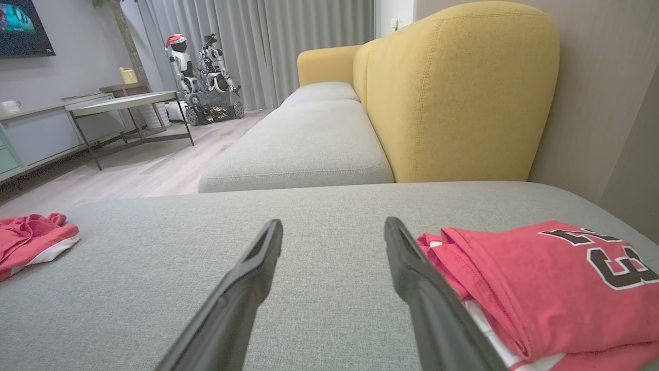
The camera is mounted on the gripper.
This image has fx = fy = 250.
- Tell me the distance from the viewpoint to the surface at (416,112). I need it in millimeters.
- ~568 millimeters
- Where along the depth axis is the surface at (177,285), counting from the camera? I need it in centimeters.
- ~29.2 centimeters
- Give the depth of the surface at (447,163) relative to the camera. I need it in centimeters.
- ~59.4 centimeters
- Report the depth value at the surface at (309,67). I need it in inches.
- ~108.1 inches
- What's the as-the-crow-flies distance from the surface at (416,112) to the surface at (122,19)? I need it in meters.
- ~3.748 meters
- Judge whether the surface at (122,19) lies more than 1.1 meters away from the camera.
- yes
